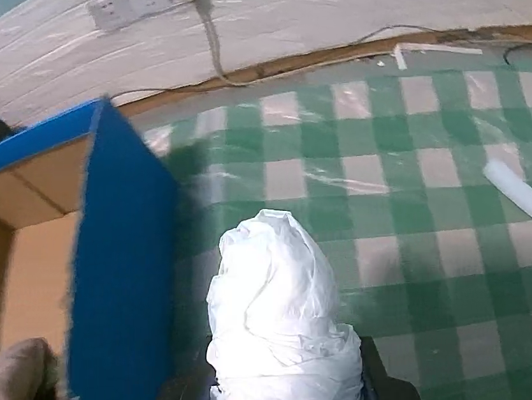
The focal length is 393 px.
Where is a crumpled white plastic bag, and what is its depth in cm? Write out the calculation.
Position in the image: (282, 344)
Endpoints: (208, 394), (362, 376)
Size in pixels = sqrt((362 - 208)^2 + (394 - 376)^2) = 155 px
True size ≈ 4.0 cm
Depth = focal length * true size / size in pixels = 393 * 4.0 / 155 = 10.1 cm
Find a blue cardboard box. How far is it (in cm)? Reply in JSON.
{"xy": [122, 262], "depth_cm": 21.4}
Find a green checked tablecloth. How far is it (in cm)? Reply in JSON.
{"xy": [447, 198], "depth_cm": 27.6}
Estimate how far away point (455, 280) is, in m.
0.252
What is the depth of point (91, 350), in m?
0.167
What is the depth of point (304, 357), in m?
0.093
